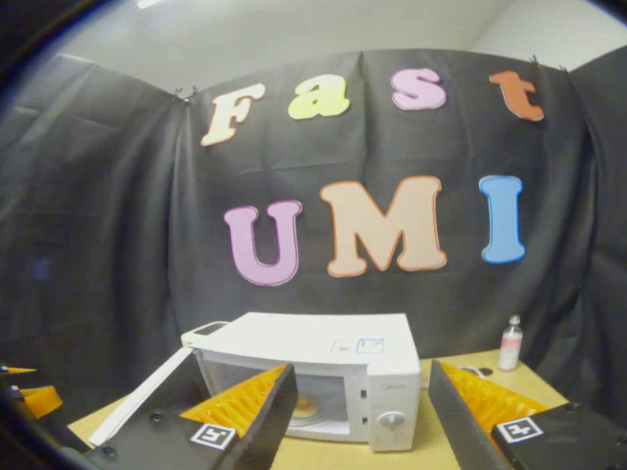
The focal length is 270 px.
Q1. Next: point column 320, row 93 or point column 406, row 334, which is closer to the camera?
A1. point column 406, row 334

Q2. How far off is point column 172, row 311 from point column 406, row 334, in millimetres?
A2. 941

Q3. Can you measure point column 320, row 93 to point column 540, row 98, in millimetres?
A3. 884

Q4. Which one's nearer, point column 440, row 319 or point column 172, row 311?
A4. point column 440, row 319

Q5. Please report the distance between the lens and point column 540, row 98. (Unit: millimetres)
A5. 609

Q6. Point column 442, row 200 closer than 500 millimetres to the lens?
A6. No.

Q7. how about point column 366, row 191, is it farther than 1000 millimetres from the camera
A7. No.

